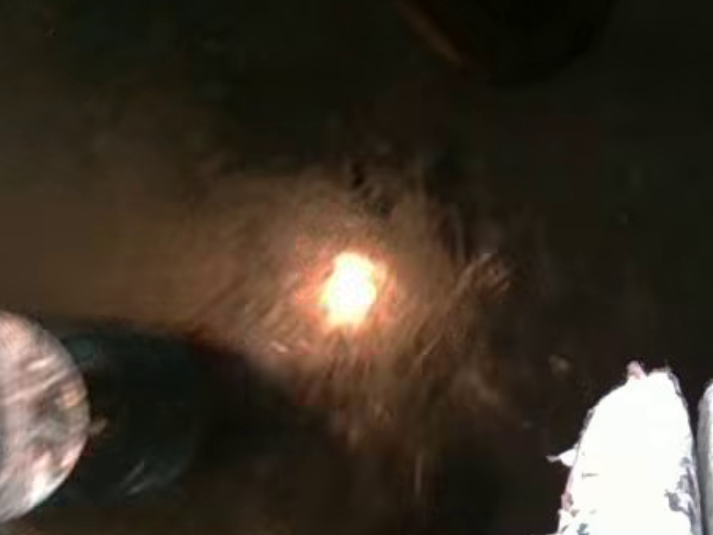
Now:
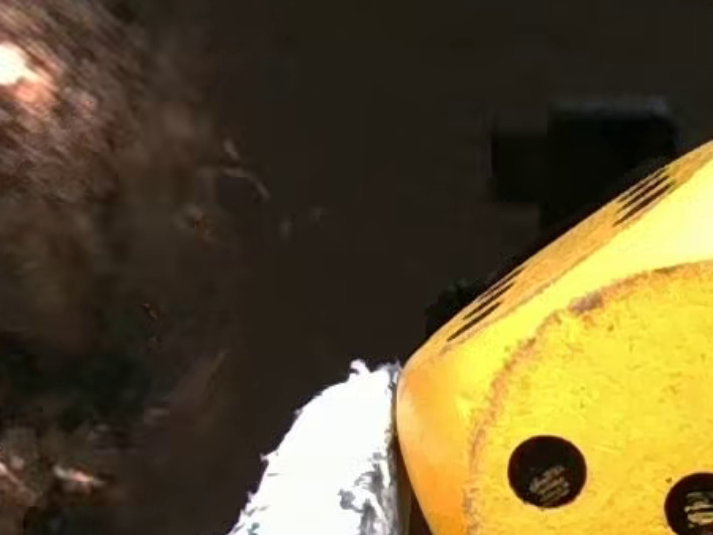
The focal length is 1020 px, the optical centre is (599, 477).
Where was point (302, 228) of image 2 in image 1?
[700, 231]
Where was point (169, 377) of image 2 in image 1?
[621, 334]
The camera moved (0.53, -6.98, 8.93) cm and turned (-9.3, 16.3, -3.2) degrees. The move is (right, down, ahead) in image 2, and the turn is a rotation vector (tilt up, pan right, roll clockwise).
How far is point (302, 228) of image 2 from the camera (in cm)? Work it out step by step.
Same point in image 1: (700, 231)
Lens distortion: small
Without the rotation = (700, 231) rotated by (9.3, -16.3, 3.2) degrees = (424, 40)
Shift in y = 40 - 228 = -188 px
Pixels from centre = 40 - 477 = -437 px
Depth = (focal length · move down - pixels from centre · move ahead) / shift = (1020 · (-6.98) - (-437) · 8.93) / (-188) = (-7119.6 - (-3902.41)) / (-188) = -3217.19 / (-188) = 17.1 cm
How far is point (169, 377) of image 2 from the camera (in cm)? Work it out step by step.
Same point in image 1: (621, 334)
Lens distortion: small
Without the rotation = (621, 334) rotated by (9.3, -16.3, 3.2) degrees = (333, 143)
Shift in y = 143 - 377 = -234 px
Pixels from centre = 143 - 477 = -334 px
Depth = (focal length · move down - pixels from centre · move ahead) / shift = (1020 · (-6.98) - (-334) · 8.93) / (-234) = (-7119.6 - (-2982.62)) / (-234) = -4136.98 / (-234) = 17.7 cm
